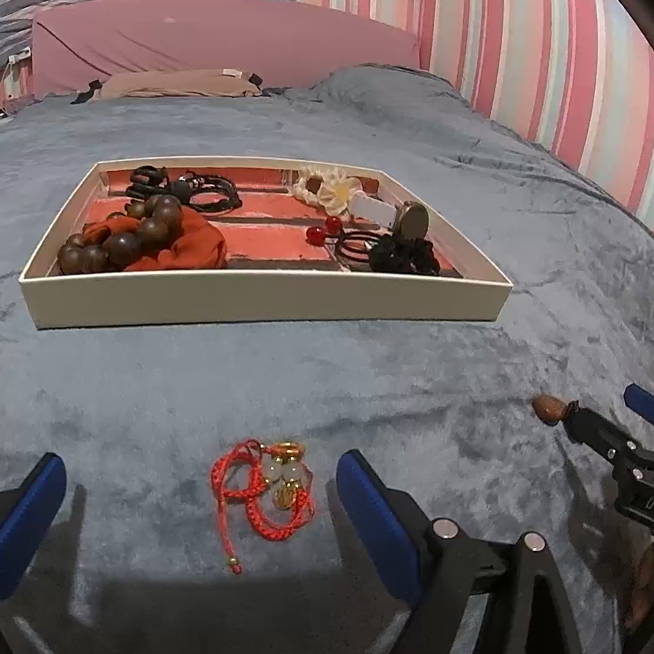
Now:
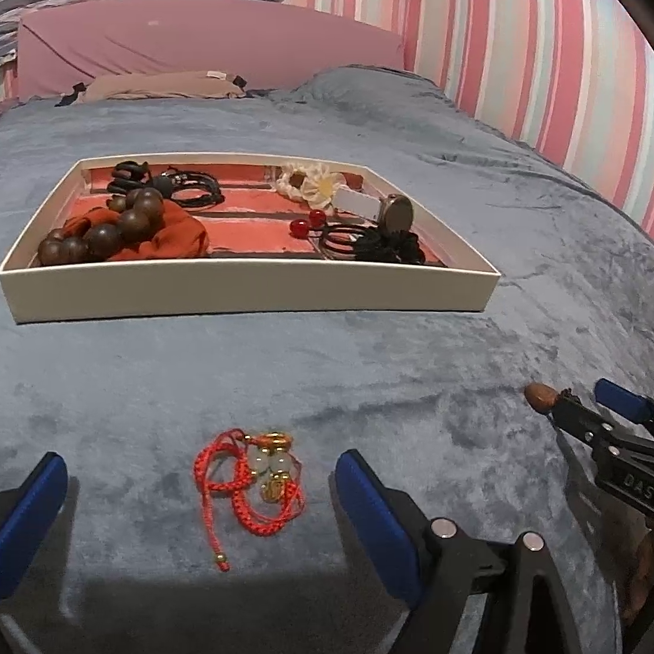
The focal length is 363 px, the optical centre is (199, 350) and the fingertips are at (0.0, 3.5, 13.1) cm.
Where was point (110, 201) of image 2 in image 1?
[128, 206]
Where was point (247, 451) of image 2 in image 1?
[261, 460]
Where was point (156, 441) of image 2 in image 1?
[175, 449]
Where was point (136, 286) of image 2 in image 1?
[155, 295]
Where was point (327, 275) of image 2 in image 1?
[342, 286]
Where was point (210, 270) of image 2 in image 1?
[228, 280]
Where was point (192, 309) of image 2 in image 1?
[209, 318]
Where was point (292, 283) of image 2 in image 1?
[308, 294]
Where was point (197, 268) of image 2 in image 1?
[215, 278]
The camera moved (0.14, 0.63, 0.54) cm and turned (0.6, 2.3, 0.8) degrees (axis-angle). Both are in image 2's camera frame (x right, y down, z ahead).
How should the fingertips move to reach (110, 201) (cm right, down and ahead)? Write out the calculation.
Same point in image 1: (128, 206)
Lens distortion: too large to triangulate
Depth ≈ 25.2 cm
Right of the camera ≈ -6.8 cm
Down from the camera ≈ -11.3 cm
Offset = (right, down, depth) − fingertips = (-6.8, -11.3, 25.2) − (0.0, 3.5, 13.1) = (-6.8, -14.8, 12.1) cm
Between the fingers? no
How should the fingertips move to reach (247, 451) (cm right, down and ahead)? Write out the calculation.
Same point in image 1: (261, 460)
Lens distortion: small
Corrected for the turn = (261, 460) rotated by (-0.6, -2.3, -0.8) degrees = (248, 463)
Disparity in y = 463 − 451 = 12 px
Pixels from centre = 463 − 350 = 113 px
Depth = (focal length × move down − pixels from centre × move ahead) ÷ disparity = (363 × 0.63 − 113 × 0.54) ÷ 12 = (228.69 − 61.02) ÷ 12 = 167.67 ÷ 12 = 14.0 cm
Right of the camera = (x − centre x) × depth ÷ focal length = (247 − 199) × 14.0 ÷ 363 = 1.9 cm
Down from the camera = (y − centre y) × depth ÷ focal length = (451 − 350) × 14.0 ÷ 363 = 3.9 cm
Offset = (right, down, depth) − fingertips = (1.9, 3.9, 14.0) − (0.0, 3.5, 13.1) = (1.9, 0.4, 0.9) cm
Between the fingers? maybe
